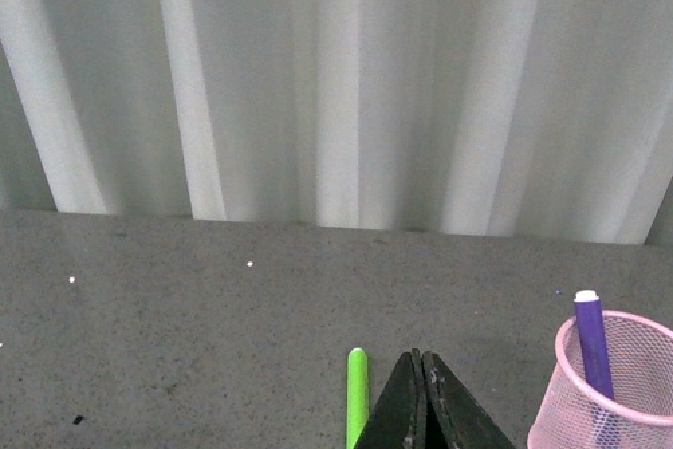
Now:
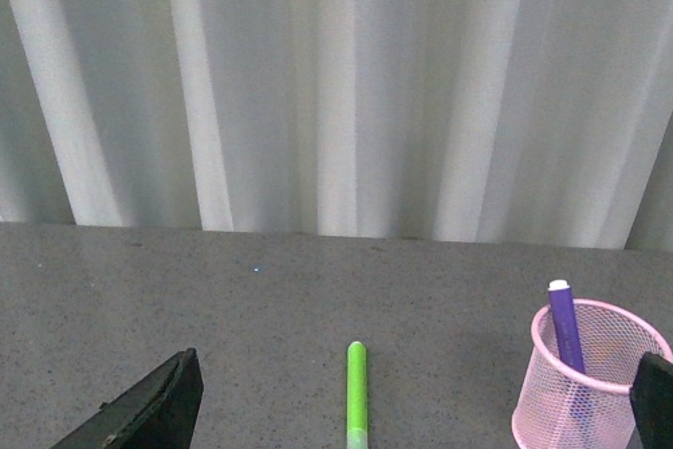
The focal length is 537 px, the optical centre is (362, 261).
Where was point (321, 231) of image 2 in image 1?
[319, 221]
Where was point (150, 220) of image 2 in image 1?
[138, 207]
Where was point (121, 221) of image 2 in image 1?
[105, 208]
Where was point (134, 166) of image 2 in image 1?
[119, 150]
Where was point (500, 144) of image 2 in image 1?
[516, 130]
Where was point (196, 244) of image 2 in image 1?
[185, 235]
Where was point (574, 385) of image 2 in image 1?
[604, 413]
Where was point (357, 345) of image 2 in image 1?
[358, 352]
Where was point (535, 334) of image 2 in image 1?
[559, 350]
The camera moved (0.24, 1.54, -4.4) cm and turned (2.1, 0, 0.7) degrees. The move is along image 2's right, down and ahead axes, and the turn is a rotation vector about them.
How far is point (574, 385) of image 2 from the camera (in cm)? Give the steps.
In image 1: (604, 413)
Lens distortion: small
Corrected for the turn = (604, 413) rotated by (-2.1, 0, -0.7) degrees = (609, 431)
Shift in y = 431 − 385 = 46 px
Pixels from centre = 431 − 261 = 170 px
Depth = (focal length × move down − pixels from centre × move ahead) / shift = (537 × 1.54 − 170 × (-4.4)) / 46 = (826.98 − (-748)) / 46 = 1574.98 / 46 = 34.2 cm
